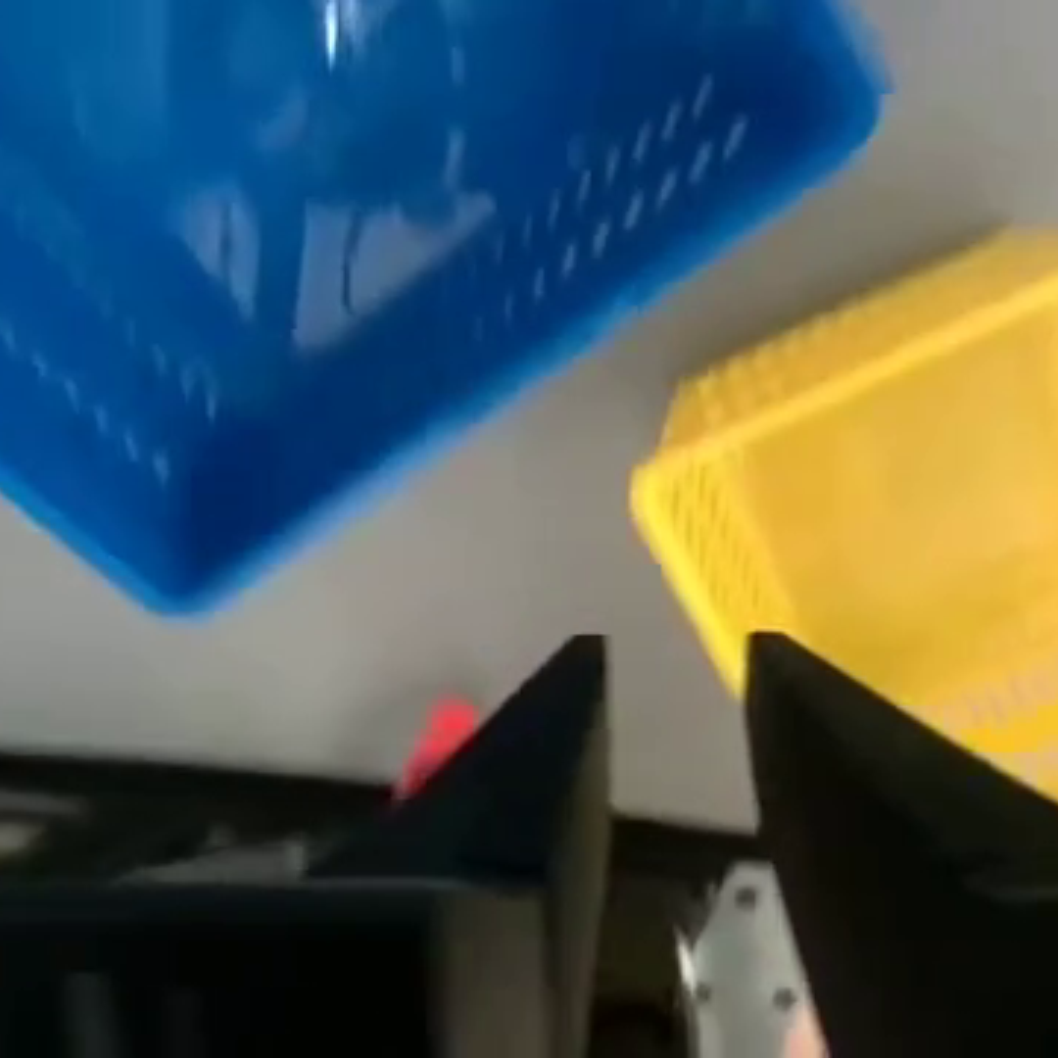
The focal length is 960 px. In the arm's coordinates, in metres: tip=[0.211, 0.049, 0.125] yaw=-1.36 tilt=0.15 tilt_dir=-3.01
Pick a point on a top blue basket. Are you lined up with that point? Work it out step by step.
Top blue basket: at (192, 239)
Going straight down, the gripper lands at: (661, 320)
Gap right in the image ≈ -0.103 m
Gap up in the image ≈ 0.022 m
Image right, in the arm's axes = (cos(yaw), sin(yaw)) = (cos(-1.36), sin(-1.36)) = (0.209, -0.978)
Image up, in the arm's axes = (-sin(yaw), cos(yaw)) = (0.978, 0.209)
Move = gap right × image right + gap up × image up = -0.103 × (0.209, -0.978) + 0.022 × (0.978, 0.209) = (0.000, 0.105) m
Target = tip + move = (0.211, 0.049) + (0.000, 0.105) = (0.211, 0.154) m
Distance to move = √(0.000² + 0.105²) = 0.105 m
Lined up (within 0.02 m)? 0.105 ≥ 0.02, so no
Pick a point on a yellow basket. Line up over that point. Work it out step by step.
Yellow basket: at (944, 486)
Going straight down, the gripper lands at: (661, 320)
Gap right in the image ≈ 0.077 m
Gap up in the image ≈ -0.046 m
Image right, in the arm's axes = (cos(yaw), sin(yaw)) = (cos(-1.36), sin(-1.36)) = (0.209, -0.978)
Image up, in the arm's axes = (-sin(yaw), cos(yaw)) = (0.978, 0.209)
Move = gap right × image right + gap up × image up = 0.077 × (0.209, -0.978) + (-0.046) × (0.978, 0.209) = (-0.029, -0.085) m
Target = tip + move = (0.211, 0.049) + (-0.029, -0.085) = (0.182, -0.036) m
Distance to move = √((-0.029)² + (-0.085)²) = 0.090 m
Lined up before moving (within 0.02 m)? 0.090 ≥ 0.02, so no
